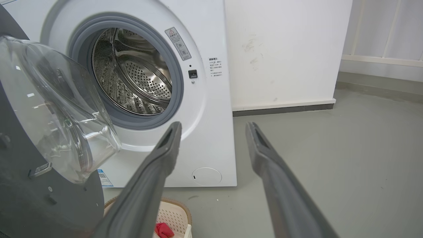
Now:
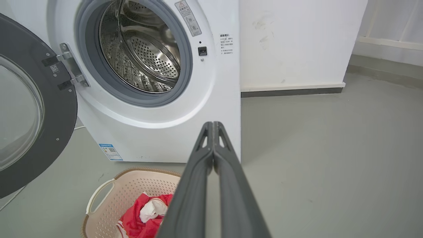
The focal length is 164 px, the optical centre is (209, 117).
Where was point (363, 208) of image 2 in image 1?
[366, 228]
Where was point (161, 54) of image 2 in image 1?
[154, 77]
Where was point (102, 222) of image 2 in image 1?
out of view
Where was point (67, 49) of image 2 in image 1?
[60, 74]
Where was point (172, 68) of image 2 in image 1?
[166, 90]
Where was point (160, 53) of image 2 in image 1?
[154, 75]
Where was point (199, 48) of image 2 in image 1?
[189, 71]
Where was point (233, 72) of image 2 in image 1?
[224, 93]
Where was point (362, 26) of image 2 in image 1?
[346, 45]
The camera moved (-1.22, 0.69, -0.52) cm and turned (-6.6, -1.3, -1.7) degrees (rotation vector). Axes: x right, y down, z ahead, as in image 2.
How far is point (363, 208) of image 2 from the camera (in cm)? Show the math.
In image 1: (366, 228)
Lens distortion: too large to triangulate
Depth by eye ≈ 51.3 cm
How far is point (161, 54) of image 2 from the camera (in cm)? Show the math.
In image 1: (154, 77)
Lens distortion: small
With the camera's turn undone = (154, 77) rotated by (6.6, 1.3, 1.7) degrees = (158, 55)
Parallax in x = 158 - 161 = -3 px, too small to triangulate
Depth by eye ≈ 83.3 cm
